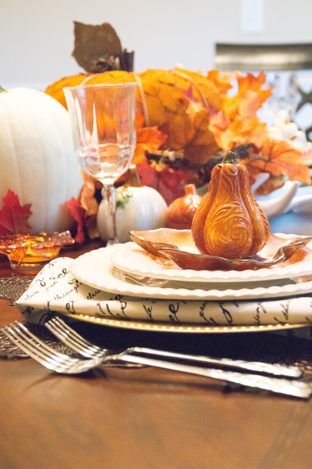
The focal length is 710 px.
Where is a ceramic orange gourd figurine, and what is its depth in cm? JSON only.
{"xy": [230, 214], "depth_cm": 60.4}
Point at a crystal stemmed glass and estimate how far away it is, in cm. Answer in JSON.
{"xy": [103, 136], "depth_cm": 77.8}
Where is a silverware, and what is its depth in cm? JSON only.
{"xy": [220, 363], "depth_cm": 48.7}
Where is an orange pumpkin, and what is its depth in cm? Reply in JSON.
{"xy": [165, 104], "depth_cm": 102.3}
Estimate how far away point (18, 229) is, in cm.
86.0
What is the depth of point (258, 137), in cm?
100.3
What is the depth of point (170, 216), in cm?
85.6
